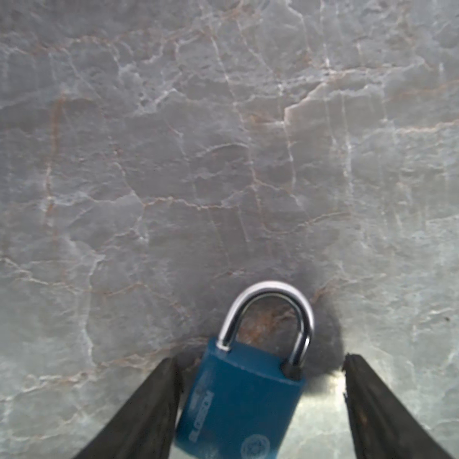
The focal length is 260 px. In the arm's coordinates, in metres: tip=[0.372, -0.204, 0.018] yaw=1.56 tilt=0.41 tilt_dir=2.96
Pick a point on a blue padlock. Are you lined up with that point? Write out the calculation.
Blue padlock: at (240, 400)
Where the gripper would land: (255, 375)
Gap right in the picture ≈ -0.006 m
Gap up in the picture ≈ -0.003 m
Picture right, in the arm's axes = (cos(yaw), sin(yaw)) = (cos(1.56), sin(1.56)) = (0.011, 1.000)
Picture up, in the arm's axes = (-sin(yaw), cos(yaw)) = (-1.000, 0.011)
Move = gap right · picture right + gap up · picture up = -0.006 · (0.011, 1.000) + (-0.003) · (-1.000, 0.011) = (0.003, -0.006) m
Target = tip + move = (0.372, -0.204) + (0.003, -0.006) = (0.375, -0.210) m
Distance to move = √(0.003² + (-0.006)²) = 0.007 m
Lined up (within 0.02 m)? 0.007 < 0.02, so yes
